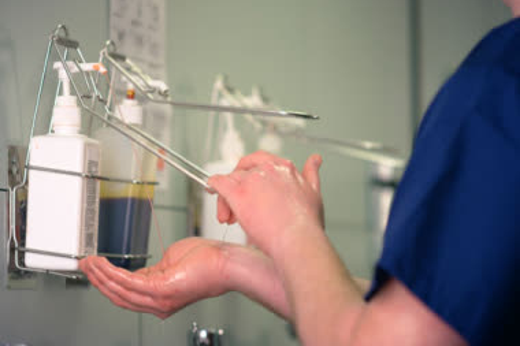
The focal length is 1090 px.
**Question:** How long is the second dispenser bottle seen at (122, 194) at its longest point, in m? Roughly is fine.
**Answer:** 0.2

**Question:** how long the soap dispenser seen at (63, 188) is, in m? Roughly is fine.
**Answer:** 0.2

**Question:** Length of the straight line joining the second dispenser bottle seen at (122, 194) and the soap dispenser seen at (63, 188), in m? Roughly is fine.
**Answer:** 0.1

